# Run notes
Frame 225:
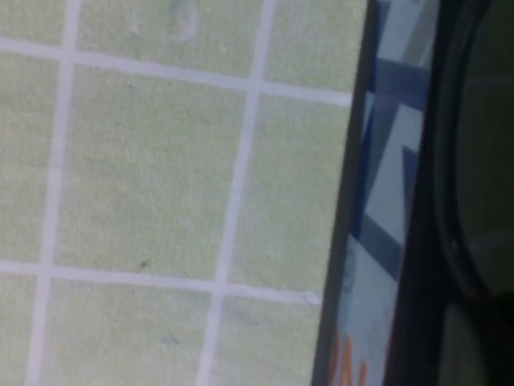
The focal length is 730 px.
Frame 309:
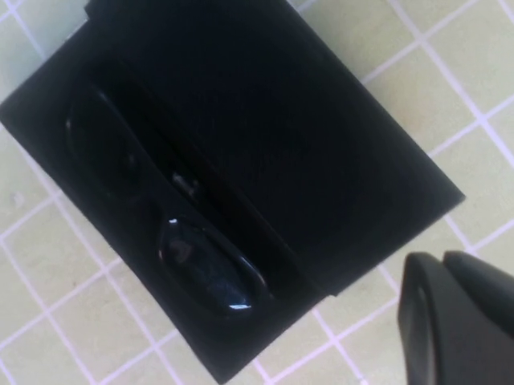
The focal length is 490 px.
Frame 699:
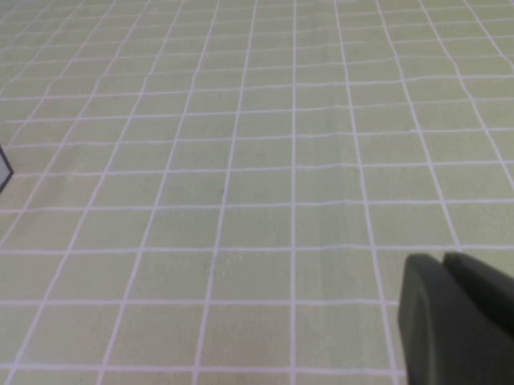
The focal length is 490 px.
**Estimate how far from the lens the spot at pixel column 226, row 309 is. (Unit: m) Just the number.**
0.275

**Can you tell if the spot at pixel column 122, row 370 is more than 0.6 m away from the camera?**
No

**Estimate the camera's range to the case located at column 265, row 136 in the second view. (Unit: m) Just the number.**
0.197

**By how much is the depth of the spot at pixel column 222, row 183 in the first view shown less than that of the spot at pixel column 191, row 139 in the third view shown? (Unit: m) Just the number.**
0.242

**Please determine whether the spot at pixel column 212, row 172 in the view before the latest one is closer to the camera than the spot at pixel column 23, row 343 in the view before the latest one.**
Yes

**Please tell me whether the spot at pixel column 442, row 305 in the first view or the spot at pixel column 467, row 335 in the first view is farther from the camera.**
spot at pixel column 442, row 305 in the first view

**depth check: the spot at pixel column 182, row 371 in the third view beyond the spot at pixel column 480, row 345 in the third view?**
Yes

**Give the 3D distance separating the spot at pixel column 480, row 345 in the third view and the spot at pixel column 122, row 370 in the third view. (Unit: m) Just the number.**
0.219

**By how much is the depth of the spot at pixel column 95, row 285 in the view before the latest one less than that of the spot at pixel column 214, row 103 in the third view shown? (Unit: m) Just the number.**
0.190

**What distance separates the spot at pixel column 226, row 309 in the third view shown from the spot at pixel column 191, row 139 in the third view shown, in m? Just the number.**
0.176

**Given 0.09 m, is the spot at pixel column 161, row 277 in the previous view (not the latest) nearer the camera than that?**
No

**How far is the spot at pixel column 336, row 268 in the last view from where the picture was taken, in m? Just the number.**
0.289

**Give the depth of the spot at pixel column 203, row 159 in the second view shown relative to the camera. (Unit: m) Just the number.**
0.207

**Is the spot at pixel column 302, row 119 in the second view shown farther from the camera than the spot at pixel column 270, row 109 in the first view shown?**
Yes

